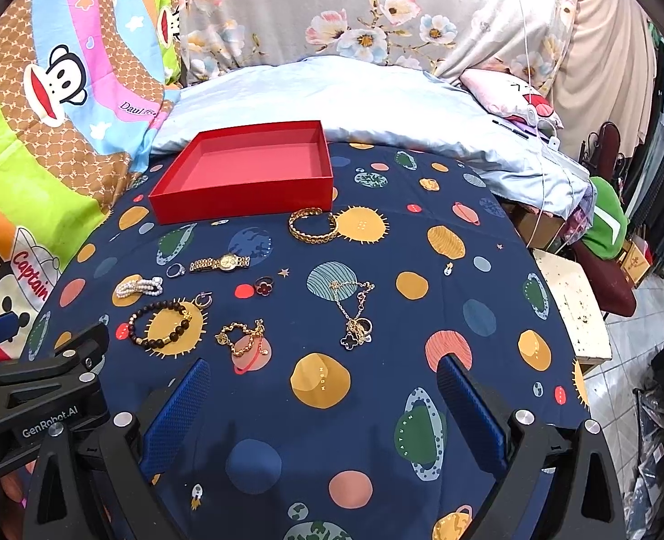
Tell me the distance from the viewpoint to the spot at (398, 115). Give it in cm. Tell me briefly.
Answer: The depth of the spot at (398, 115) is 58.3 cm.
The spot at (232, 282) — depth, in cm? Tell me briefly.
Answer: The depth of the spot at (232, 282) is 27.2 cm.
Distance of the spot at (533, 400) from the lens, in cm? Tell me briefly.
Answer: The z-distance from the camera to the spot at (533, 400) is 18.8 cm.
Report the point-to-point distance between the spot at (129, 104) and the spot at (361, 155). Give it in cm. Tell me briefly.
Answer: The spot at (129, 104) and the spot at (361, 155) are 61.1 cm apart.
